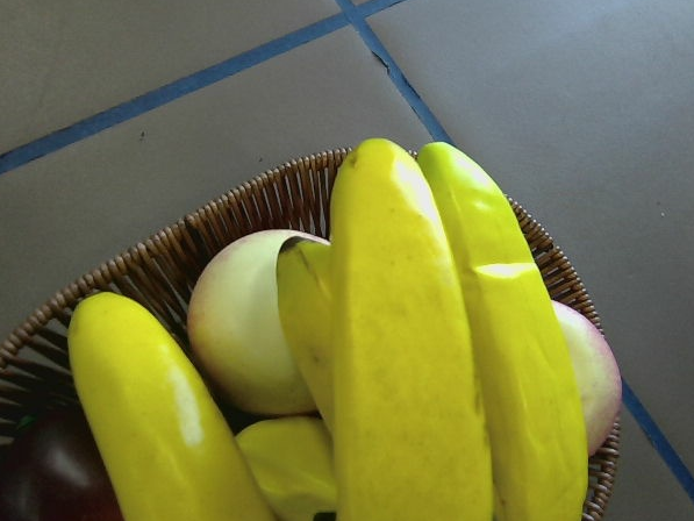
**Question:** At which pixel can you see a round pale fruit, and how far away, in centimeters? Return JSON.
**Answer:** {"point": [243, 335], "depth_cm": 20}

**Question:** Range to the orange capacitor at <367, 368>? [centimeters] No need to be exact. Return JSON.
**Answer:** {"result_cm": null}

**Question:** At which pixel can you see any long curved smooth yellow bananas, and how far away, in centimeters? Return JSON.
**Answer:** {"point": [400, 358], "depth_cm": 12}

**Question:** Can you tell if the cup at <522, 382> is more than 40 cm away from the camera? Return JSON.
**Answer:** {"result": null}

